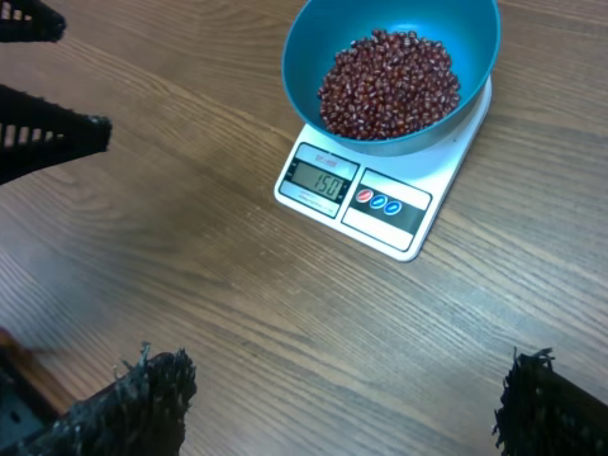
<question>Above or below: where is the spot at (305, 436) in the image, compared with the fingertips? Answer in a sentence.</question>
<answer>The spot at (305, 436) appears below the fingertips in the image.</answer>
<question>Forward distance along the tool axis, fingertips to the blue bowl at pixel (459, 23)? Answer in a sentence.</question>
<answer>Measured along the approach axis, the fingertips are short of the blue bowl at pixel (459, 23) by 312mm.</answer>
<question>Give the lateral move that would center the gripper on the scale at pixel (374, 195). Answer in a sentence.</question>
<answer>The left/right gap between the gripper fingers and the scale at pixel (374, 195) measures 17mm right.</answer>
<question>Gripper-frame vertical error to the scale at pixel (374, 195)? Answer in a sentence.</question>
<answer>The up/down move of the end effector in its own frame that lines it up with the scale at pixel (374, 195) is 57mm down.</answer>
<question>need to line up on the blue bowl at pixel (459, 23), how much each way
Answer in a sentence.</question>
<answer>The horizontal and vertical correction to target the blue bowl at pixel (459, 23) is 87mm right and 84mm up.</answer>
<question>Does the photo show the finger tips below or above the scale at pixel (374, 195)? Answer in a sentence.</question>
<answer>In the photo, the finger tips are below the scale at pixel (374, 195).</answer>
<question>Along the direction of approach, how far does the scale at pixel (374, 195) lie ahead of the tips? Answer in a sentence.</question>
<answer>Depth-wise, along the approach, the scale at pixel (374, 195) lies in front of the fingers by 274mm.</answer>
